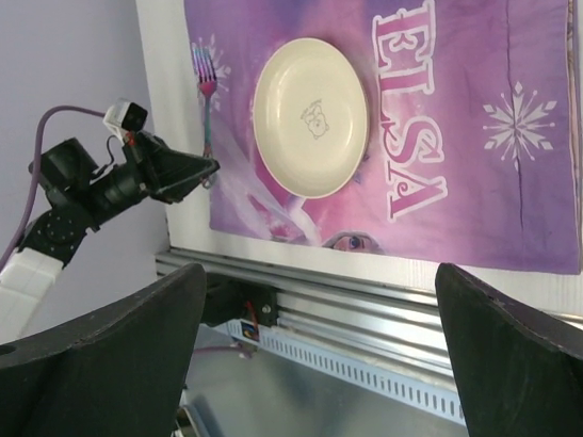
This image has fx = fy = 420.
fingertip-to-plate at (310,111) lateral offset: left: 0.8 inches
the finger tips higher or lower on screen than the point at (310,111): lower
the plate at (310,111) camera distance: 21.5 inches
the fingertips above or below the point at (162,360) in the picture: above
